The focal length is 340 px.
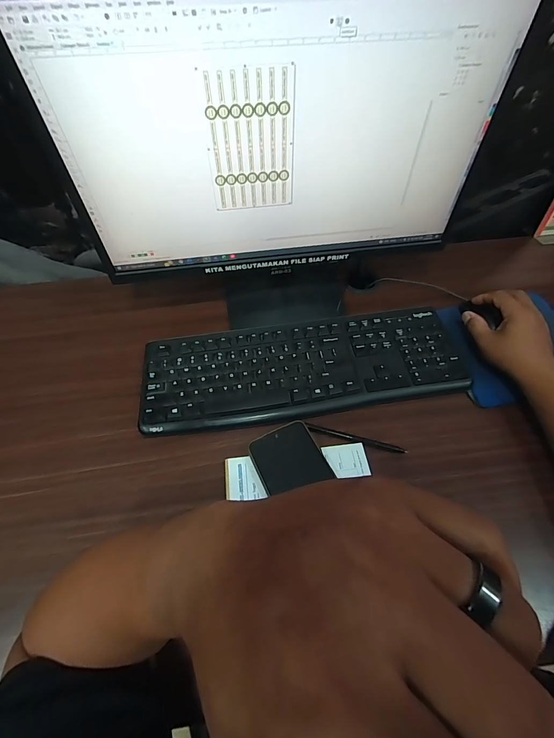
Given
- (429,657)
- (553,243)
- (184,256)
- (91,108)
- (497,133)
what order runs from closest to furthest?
(429,657)
(91,108)
(184,256)
(497,133)
(553,243)

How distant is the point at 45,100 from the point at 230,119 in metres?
0.17

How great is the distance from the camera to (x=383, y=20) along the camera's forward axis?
30.8cm

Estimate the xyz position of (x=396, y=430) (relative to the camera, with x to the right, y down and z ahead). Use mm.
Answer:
(153, 79, 430)

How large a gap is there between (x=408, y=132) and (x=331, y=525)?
456 mm

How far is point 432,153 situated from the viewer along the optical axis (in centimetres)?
40.8

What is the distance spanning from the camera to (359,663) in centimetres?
7.4

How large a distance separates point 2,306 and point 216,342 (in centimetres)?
41.1

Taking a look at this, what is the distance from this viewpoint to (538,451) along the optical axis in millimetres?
406

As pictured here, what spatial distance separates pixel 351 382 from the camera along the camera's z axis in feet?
1.47

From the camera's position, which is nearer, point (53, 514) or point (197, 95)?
point (197, 95)

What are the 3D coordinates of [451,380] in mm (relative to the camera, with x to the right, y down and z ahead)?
(233, 15, 447)

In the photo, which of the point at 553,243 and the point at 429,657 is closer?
the point at 429,657

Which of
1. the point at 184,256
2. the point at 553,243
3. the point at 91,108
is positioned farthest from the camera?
the point at 553,243

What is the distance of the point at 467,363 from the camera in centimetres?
48.1

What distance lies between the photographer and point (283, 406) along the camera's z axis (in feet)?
1.43

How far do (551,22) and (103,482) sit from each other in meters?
0.79

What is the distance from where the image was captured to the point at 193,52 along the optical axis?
0.31m

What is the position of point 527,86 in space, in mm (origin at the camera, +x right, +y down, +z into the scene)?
(356, -401, 476)

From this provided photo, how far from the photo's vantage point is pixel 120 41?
0.29m

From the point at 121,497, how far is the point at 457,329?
1.706 ft

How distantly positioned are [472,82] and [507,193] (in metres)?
0.34
